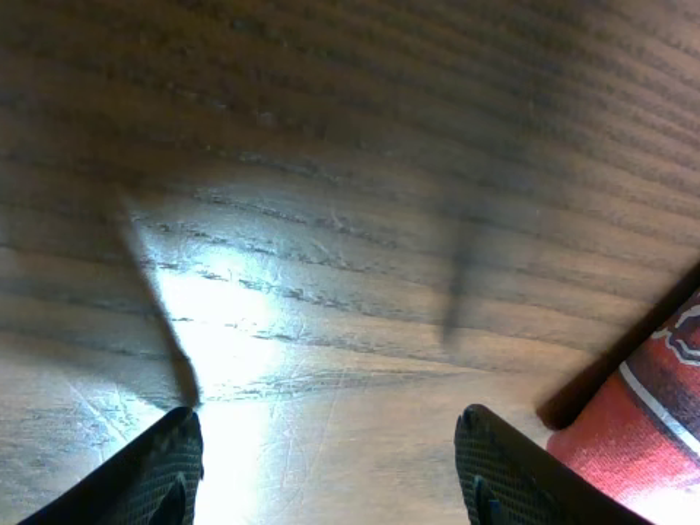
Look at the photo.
Straight-line range from the fingertips to the cloth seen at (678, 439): 9.1 cm.
